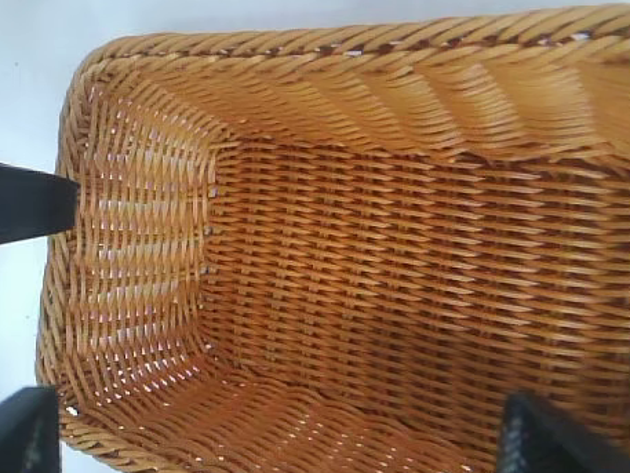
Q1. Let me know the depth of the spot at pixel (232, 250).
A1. 14.2in

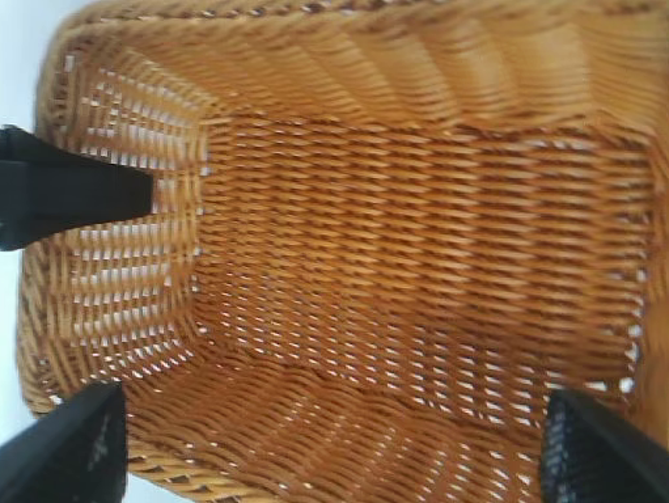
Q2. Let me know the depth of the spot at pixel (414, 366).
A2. 11.7in

